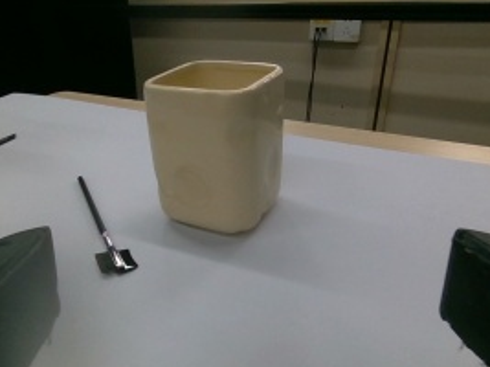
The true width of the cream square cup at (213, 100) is 9.5cm.
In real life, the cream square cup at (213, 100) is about 13.3cm long.
